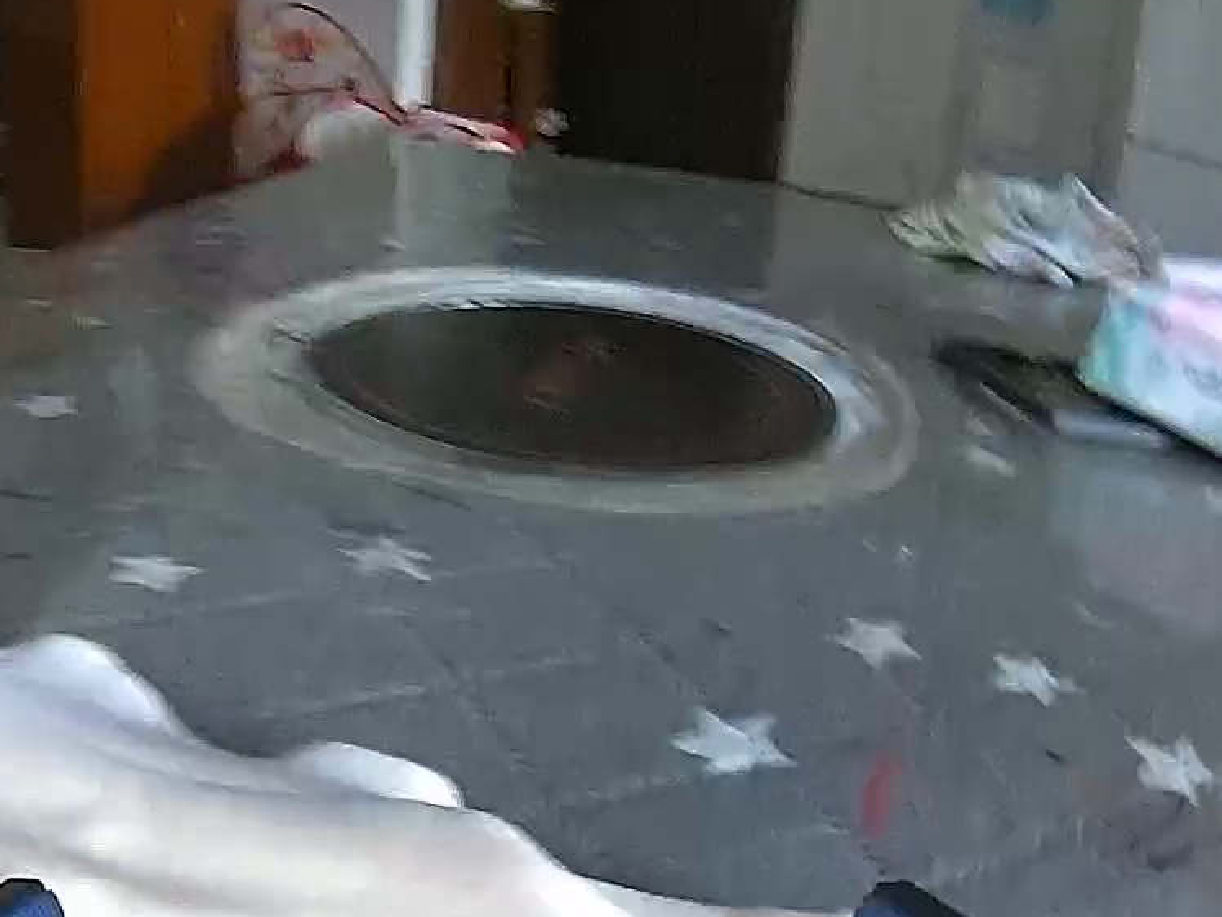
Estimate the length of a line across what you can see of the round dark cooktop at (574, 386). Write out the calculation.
Actual size ≈ 22.8 cm
Edges: (310, 366), (834, 407)
Apparent size = sqrt((834 - 310)^2 + (407 - 366)^2) = 526 px
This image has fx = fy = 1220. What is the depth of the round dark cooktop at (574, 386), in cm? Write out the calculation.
Depth = focal length * actual size / apparent size = 1220 * 22.8 / 526 = 52.9 cm
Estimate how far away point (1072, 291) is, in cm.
77.4
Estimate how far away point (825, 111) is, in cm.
402.9
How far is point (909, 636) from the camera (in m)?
0.332
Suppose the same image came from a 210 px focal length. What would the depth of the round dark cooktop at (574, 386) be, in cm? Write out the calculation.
Depth = focal length * actual size / apparent size = 210 * 22.8 / 526 = 9.1 cm
